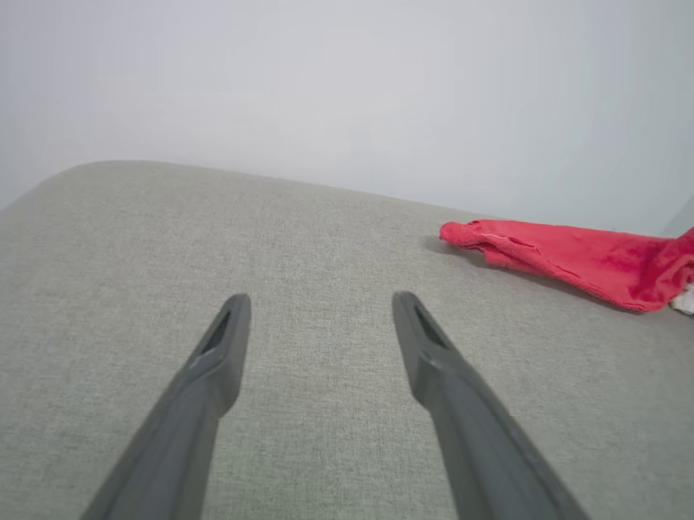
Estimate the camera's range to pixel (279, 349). 23.0 centimeters.
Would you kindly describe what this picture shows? Two grey gripper fingers reach over a grey, textured surface with a crumpled red cloth on the right and a plain pale background behind it.
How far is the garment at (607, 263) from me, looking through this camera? 37.0 centimeters.
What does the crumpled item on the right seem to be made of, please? It seems to be made of soft fabric.
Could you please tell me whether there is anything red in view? Yes, there is.
